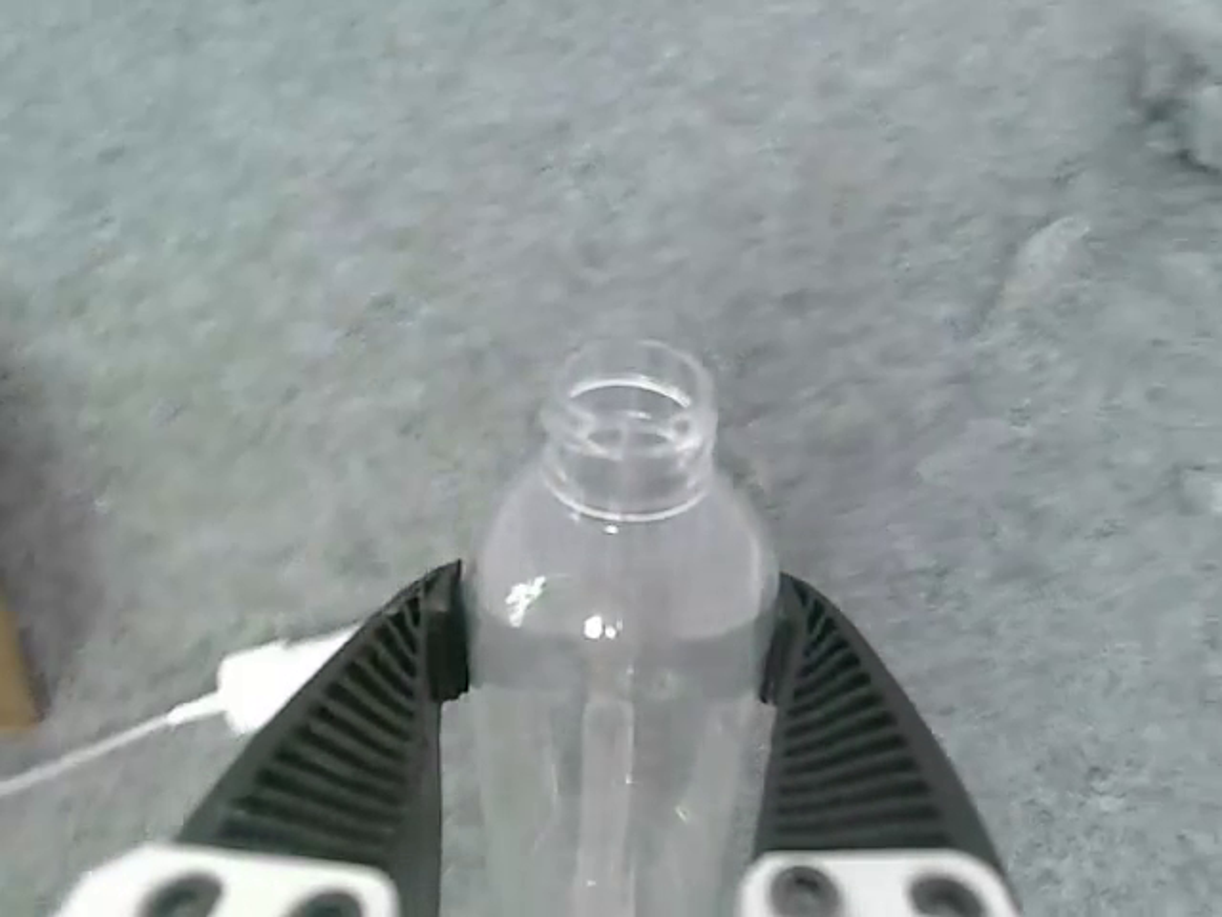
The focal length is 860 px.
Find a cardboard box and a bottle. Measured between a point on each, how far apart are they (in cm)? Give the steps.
Cardboard box: at (20, 711), depth ≈ 25.5 cm
Bottle: at (621, 583), depth ≈ 11.9 cm
Gap in the image plane ≈ 18.9 cm
Depth gap = 25.5 - 11.9 = 13.6 cm
Straight-line distance = √(gap in the image plane² + depth gap²) = √(18.9² + 13.6²) = 23.3 cm
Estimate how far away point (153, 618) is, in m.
0.276
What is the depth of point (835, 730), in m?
0.099
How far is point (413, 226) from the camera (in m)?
0.327
